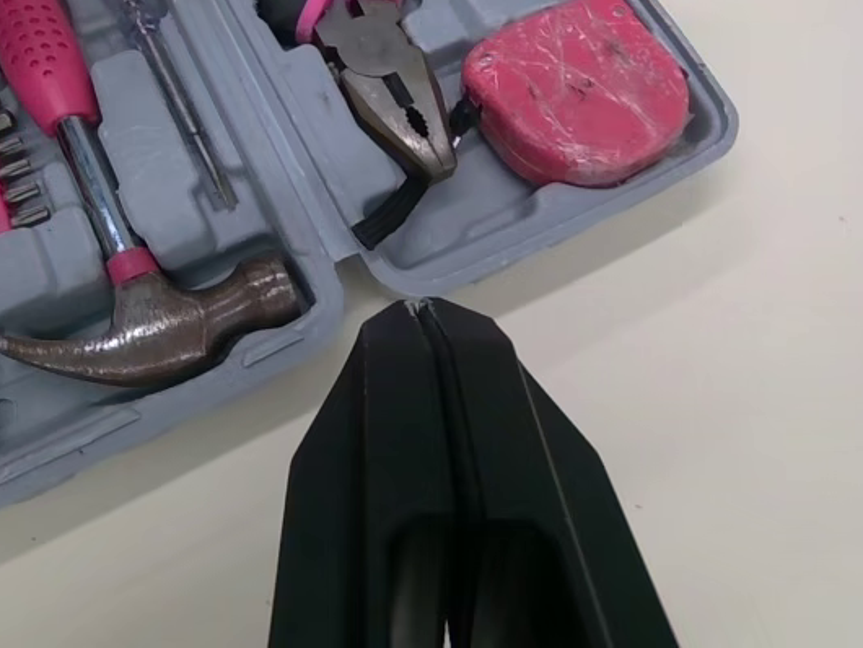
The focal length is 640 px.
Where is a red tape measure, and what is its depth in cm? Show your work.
Location: (572, 61)
Edge pixels: (496, 151), (658, 40)
Apparent span = sqrt((658 - 496)^2 + (151 - 40)^2) = 196 px
Real span: about 5.7 cm
Distance from the camera = focal length * real span / apparent span = 640 * 5.7 / 196 = 18.6 cm
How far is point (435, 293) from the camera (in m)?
0.160
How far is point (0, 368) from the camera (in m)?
0.161
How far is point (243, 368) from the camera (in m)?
0.150
